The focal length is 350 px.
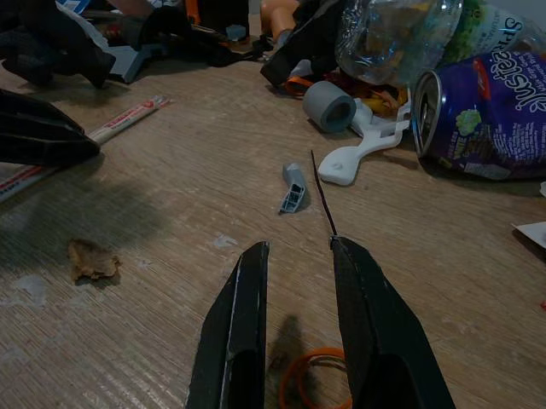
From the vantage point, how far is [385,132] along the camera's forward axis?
0.719ft

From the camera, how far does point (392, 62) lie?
8.50 inches

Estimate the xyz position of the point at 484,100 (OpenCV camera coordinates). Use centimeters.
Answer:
(11.1, -5.2, 18.1)

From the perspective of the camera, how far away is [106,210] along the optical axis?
0.18 metres

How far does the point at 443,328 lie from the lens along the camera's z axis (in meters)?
0.12

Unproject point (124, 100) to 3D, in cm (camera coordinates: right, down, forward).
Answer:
(-12.0, -7.9, 27.7)

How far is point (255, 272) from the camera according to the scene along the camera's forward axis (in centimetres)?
8.7

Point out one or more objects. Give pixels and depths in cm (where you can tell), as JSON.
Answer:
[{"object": "grey clip", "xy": [292, 187], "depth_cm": 17.9}, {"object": "orange rubber band", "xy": [308, 379]}, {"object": "brown crumb", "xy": [92, 258], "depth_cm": 14.7}, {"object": "thin dark stick", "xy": [322, 194], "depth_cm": 18.5}]

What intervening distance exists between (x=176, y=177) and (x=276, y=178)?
0.191ft

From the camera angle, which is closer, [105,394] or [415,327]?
[415,327]

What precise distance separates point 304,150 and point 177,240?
3.94 inches

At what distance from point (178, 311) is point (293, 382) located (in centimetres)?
5.0

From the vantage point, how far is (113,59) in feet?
0.94

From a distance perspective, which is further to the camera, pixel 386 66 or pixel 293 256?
pixel 386 66

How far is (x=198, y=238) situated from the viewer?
0.536ft

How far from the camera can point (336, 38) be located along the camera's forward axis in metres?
0.24

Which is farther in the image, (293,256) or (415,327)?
(293,256)

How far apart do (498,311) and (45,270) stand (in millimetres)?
184
